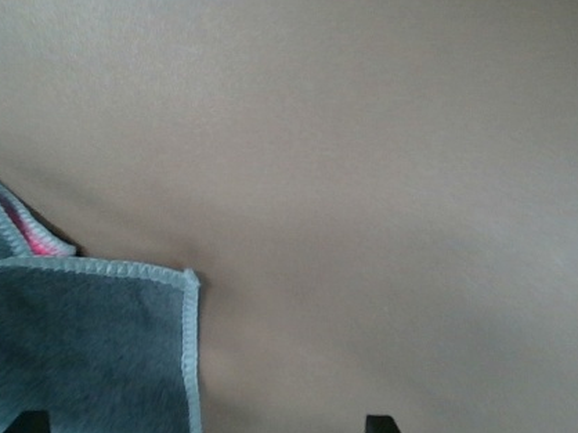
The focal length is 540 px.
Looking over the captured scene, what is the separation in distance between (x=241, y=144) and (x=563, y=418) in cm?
18.0

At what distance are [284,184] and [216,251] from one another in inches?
1.48

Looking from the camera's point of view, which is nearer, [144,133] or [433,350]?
[144,133]

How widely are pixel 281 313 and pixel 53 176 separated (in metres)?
0.106

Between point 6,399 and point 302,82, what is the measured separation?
0.156m

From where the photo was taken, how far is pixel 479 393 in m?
0.230

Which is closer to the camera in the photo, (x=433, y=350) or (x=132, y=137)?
(x=132, y=137)

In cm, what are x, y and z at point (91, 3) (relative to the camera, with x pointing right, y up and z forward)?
(-7.3, 7.9, 19.5)

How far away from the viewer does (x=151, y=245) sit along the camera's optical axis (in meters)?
0.210

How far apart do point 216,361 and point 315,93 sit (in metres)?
0.115

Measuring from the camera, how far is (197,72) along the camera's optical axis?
202 millimetres

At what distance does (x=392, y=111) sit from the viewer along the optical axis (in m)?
0.211

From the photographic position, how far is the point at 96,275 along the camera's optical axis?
0.202 meters

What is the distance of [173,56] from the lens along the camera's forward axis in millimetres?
200

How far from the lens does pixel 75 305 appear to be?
198 millimetres

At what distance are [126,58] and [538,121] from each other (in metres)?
0.161

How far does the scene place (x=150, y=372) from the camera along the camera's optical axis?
8.20 inches

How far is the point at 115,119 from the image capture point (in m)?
0.201

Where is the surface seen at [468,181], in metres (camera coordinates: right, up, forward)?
(0.070, 0.014, 0.217)

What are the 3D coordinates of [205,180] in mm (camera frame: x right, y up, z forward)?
(-33, 14, 208)
